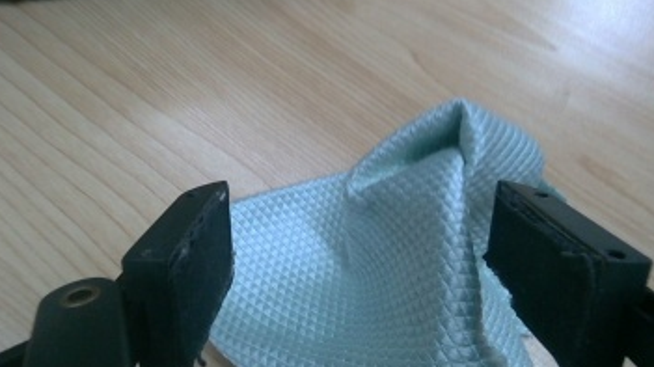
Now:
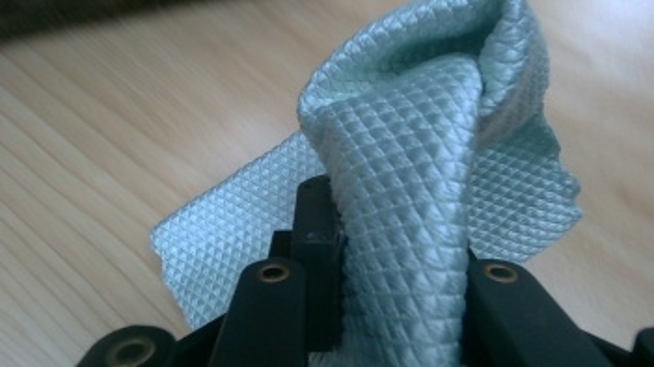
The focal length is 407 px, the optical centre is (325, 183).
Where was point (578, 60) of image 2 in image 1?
[546, 49]
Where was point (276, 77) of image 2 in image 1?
[270, 53]
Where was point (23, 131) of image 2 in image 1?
[23, 93]
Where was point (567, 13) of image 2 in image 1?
[536, 9]
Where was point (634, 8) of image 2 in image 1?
[594, 7]
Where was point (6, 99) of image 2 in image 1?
[7, 64]
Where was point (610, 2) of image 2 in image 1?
[573, 1]
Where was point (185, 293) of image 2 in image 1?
hidden
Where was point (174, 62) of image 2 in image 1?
[173, 36]
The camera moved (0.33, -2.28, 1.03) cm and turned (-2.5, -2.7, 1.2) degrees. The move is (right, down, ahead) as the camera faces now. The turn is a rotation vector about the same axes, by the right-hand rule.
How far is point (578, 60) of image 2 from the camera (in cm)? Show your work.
In image 1: (546, 49)
Lens distortion: small
Corrected for the turn = (546, 49) rotated by (2.5, 2.7, -1.2) degrees = (572, 20)
Disparity in y = 20 - 60 = -40 px
Pixels from centre = 20 - 183 = -163 px
Depth = (focal length * move down - pixels from centre * move ahead) / disparity = (407 * (-2.28) - (-163) * 1.03) / (-40) = (-927.96 - (-167.89)) / (-40) = -760.07 / (-40) = 19.0 cm
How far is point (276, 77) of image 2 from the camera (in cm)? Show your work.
In image 1: (270, 53)
Lens distortion: small
Corrected for the turn = (270, 53) rotated by (2.5, 2.7, -1.2) degrees = (286, 35)
Disparity in y = 35 - 77 = -42 px
Pixels from centre = 35 - 183 = -148 px
Depth = (focal length * move down - pixels from centre * move ahead) / disparity = (407 * (-2.28) - (-148) * 1.03) / (-42) = (-927.96 - (-152.44)) / (-42) = -775.52 / (-42) = 18.5 cm
